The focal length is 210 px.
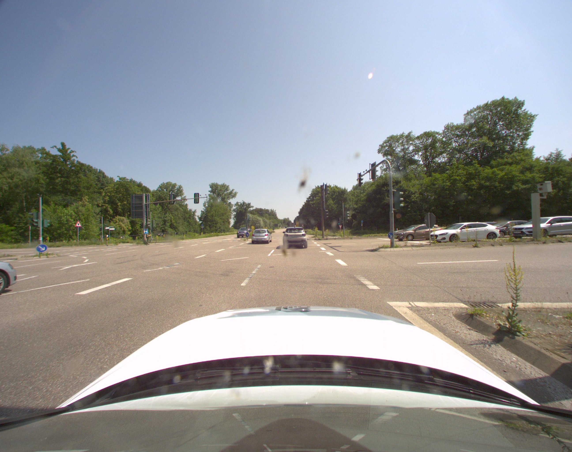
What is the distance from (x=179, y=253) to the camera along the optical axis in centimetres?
1451

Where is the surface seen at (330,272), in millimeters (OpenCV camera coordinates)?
(1319, 1539, 7037)

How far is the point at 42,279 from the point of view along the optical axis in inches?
284

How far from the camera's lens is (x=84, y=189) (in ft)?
164

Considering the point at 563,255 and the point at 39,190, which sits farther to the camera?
the point at 39,190

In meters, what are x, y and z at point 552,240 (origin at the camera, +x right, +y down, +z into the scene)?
(15.35, 0.88, 12.54)

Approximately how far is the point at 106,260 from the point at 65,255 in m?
10.5

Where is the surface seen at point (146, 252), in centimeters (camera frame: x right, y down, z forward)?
(-1098, 211, 1636)

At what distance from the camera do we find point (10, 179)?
45.9 metres

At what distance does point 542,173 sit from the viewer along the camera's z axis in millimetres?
30570

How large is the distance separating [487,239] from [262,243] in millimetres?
17443

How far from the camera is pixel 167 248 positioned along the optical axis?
19.8 meters

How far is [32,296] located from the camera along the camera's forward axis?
497 cm

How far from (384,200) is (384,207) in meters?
1.95

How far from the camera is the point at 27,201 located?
158 ft

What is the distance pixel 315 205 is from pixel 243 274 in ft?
190

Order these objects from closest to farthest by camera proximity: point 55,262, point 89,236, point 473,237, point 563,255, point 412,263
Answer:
point 412,263 < point 563,255 < point 55,262 < point 473,237 < point 89,236

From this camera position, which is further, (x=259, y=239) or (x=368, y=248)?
(x=259, y=239)

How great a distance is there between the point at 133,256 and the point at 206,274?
9965 millimetres

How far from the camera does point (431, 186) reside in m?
36.2

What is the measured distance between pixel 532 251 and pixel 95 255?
2719 centimetres

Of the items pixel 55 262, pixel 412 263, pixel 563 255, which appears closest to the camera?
pixel 412 263

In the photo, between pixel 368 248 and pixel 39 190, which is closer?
pixel 368 248
